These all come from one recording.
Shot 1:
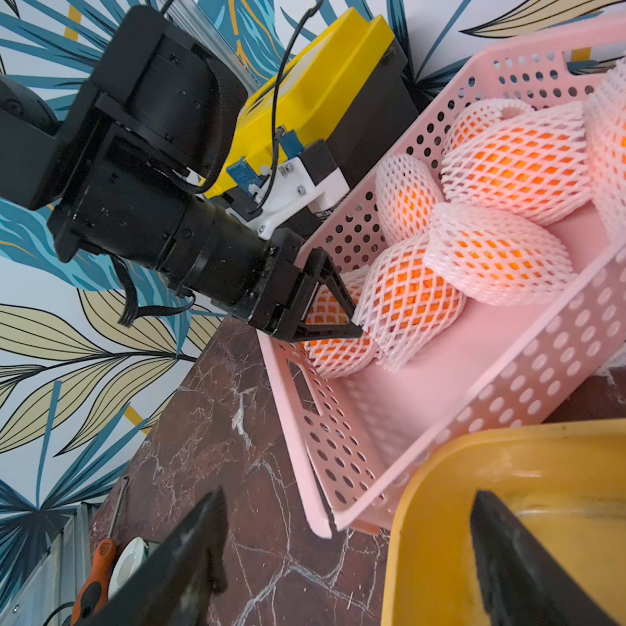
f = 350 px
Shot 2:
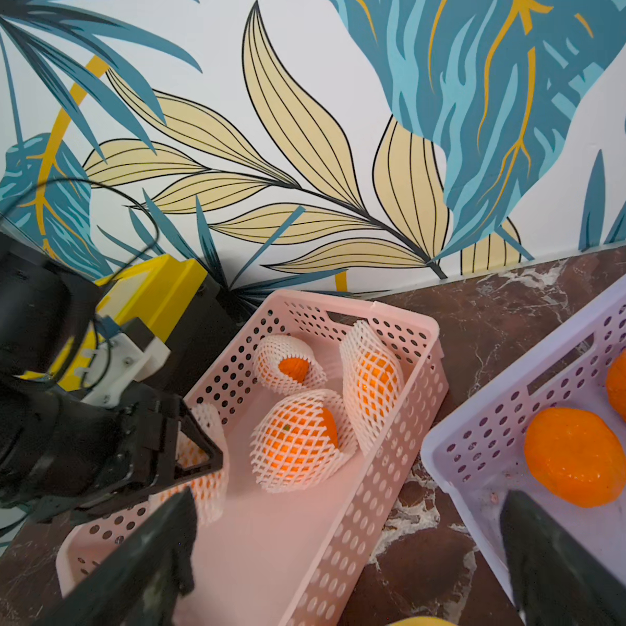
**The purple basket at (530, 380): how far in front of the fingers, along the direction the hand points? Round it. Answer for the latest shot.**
6 inches forward.

